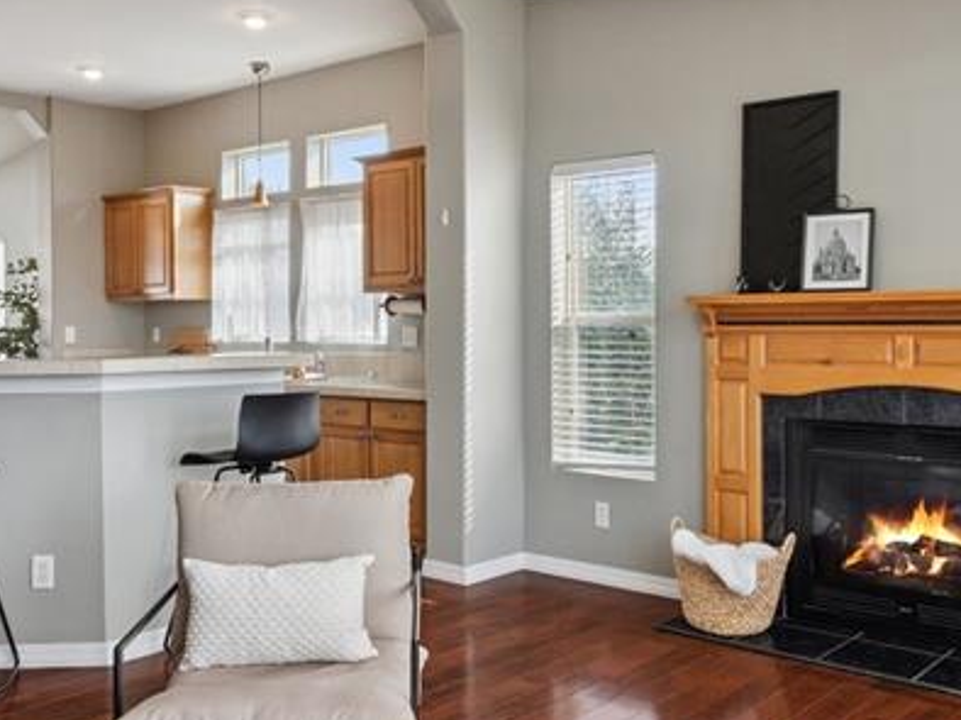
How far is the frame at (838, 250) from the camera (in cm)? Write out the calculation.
Endpoints: (838, 208), (838, 291)
Actual span ≈ 32.3 cm
Apparent span = 291 − 208 = 83 px
Focal length ≈ 1040 px
Depth = focal length × actual span ÷ apparent span = 1040 × 32.3 ÷ 83 = 404.7 cm
